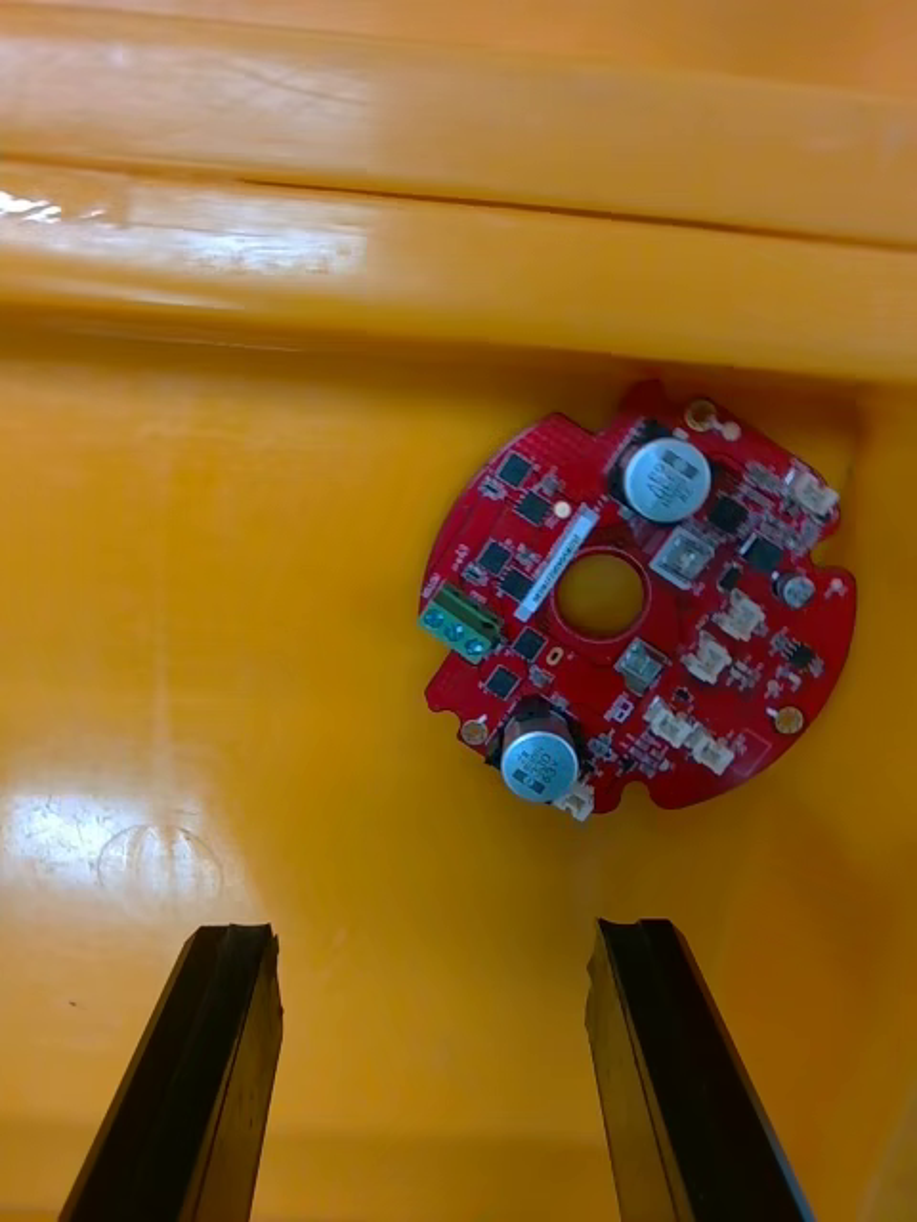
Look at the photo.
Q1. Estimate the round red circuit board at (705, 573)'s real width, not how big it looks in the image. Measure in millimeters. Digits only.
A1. 91

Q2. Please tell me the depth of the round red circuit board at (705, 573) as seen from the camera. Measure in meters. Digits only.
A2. 0.158

